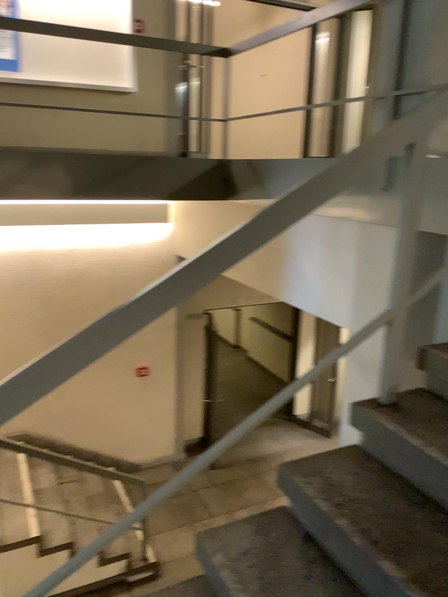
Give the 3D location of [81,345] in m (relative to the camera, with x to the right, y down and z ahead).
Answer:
(-0.34, 0.13, 1.18)

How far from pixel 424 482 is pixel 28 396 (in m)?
1.12

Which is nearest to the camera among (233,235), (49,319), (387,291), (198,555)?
(49,319)

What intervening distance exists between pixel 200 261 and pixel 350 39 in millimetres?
2121

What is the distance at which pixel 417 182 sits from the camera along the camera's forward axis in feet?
8.33

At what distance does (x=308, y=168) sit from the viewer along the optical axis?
3.22 meters

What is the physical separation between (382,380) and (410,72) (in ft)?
5.36

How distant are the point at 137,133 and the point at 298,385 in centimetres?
316

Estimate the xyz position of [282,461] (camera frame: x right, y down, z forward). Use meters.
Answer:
(0.20, 0.57, 1.65)

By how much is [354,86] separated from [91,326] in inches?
88.0

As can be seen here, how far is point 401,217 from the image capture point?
2.57 meters

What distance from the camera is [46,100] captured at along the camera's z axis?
3.67 metres

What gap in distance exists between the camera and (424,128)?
1.42 metres

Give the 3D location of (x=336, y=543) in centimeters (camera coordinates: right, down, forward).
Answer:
(31, 69, 136)

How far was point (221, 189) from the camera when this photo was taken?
4.26 meters

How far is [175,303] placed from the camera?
125 cm

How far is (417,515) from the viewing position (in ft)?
4.51

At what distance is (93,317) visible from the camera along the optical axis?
47.3 inches

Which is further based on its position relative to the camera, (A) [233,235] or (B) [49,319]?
(A) [233,235]

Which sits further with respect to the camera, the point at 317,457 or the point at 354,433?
the point at 354,433

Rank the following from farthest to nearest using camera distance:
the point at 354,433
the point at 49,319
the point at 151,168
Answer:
the point at 151,168
the point at 354,433
the point at 49,319

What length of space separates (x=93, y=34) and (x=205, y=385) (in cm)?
347

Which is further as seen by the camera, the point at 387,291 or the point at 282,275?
the point at 282,275
